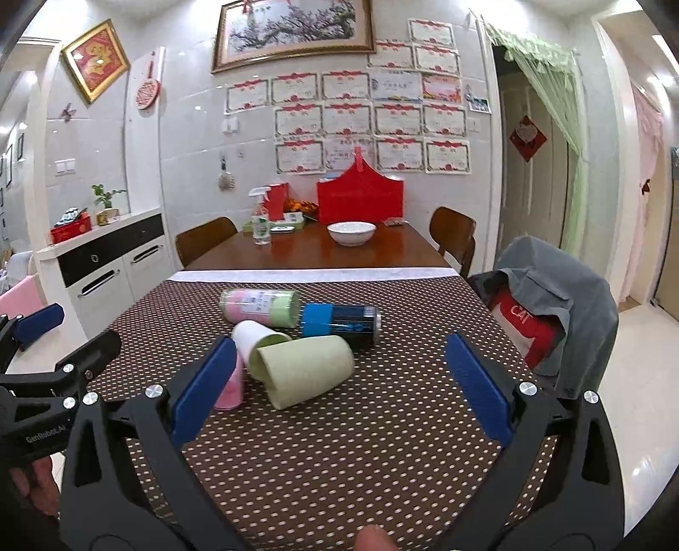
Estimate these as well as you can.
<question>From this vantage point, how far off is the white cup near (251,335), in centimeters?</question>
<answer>Approximately 32.6 cm.</answer>
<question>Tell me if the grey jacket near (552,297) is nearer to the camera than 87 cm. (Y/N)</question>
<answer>Y</answer>
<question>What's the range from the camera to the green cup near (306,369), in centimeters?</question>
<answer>Close to 27.5 cm.</answer>
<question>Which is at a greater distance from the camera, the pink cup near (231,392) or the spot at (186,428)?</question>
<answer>It's the pink cup near (231,392).</answer>
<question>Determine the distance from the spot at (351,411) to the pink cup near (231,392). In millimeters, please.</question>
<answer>Roughly 146 mm.</answer>
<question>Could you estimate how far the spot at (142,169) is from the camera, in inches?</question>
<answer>Its depth is about 52.4 in.</answer>
